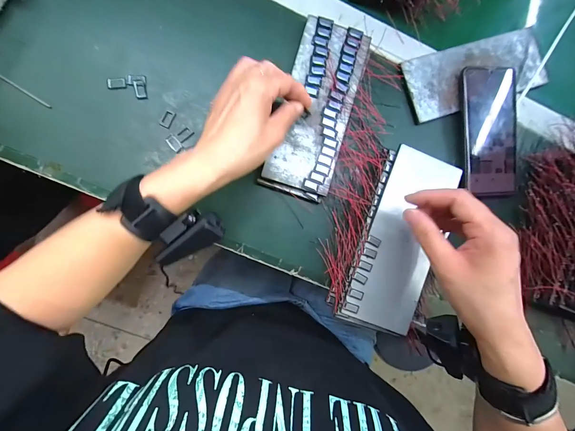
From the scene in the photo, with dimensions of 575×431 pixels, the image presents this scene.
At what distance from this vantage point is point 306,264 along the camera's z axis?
341 mm

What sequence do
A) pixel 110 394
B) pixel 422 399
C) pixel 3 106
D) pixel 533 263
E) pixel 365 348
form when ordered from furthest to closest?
pixel 422 399 → pixel 365 348 → pixel 533 263 → pixel 3 106 → pixel 110 394

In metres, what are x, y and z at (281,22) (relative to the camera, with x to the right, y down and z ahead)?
(-0.008, -0.245, 0.351)

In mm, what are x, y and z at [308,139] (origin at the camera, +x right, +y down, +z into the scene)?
(25, -90, 329)

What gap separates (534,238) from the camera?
1.135 feet

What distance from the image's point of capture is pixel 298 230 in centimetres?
33.6

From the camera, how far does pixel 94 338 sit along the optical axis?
0.98m

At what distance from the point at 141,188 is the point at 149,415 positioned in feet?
0.54

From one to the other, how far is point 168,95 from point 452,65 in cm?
36.3

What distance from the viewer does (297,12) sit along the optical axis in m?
0.34

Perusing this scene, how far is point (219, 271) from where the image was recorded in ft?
1.62

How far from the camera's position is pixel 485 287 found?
0.21 meters

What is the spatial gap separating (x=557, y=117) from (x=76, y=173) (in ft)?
1.96

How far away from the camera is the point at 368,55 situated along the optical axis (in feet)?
1.13

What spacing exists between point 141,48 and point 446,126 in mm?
393

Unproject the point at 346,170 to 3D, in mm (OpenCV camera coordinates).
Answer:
(72, -55, 336)

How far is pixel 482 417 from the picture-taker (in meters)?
0.28

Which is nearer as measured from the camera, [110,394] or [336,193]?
[110,394]

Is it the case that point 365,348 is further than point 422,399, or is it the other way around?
point 422,399

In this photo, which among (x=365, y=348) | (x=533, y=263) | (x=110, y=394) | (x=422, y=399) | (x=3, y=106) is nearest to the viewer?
(x=110, y=394)

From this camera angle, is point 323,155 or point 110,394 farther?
point 323,155

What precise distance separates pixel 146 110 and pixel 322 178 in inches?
8.58

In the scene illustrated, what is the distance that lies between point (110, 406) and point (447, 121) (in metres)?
0.46
